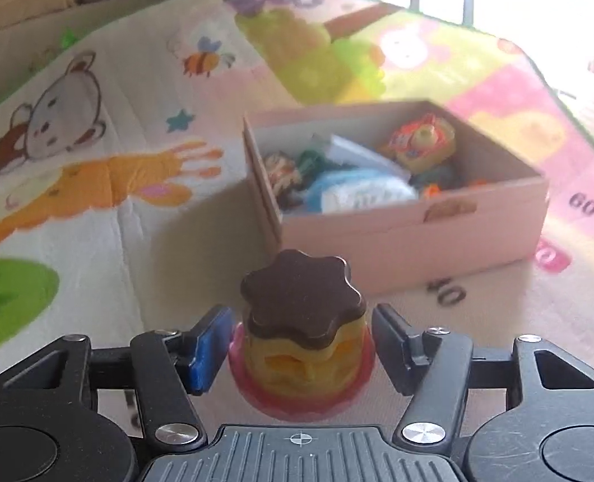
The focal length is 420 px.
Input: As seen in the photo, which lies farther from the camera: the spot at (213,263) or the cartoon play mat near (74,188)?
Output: The cartoon play mat near (74,188).
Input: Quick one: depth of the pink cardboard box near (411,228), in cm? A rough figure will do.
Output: 25 cm.
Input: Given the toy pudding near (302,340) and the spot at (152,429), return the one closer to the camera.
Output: The spot at (152,429).
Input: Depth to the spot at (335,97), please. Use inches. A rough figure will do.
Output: 22 in.
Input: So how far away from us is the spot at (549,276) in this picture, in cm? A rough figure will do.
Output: 27 cm.
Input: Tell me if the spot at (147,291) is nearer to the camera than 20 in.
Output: Yep.
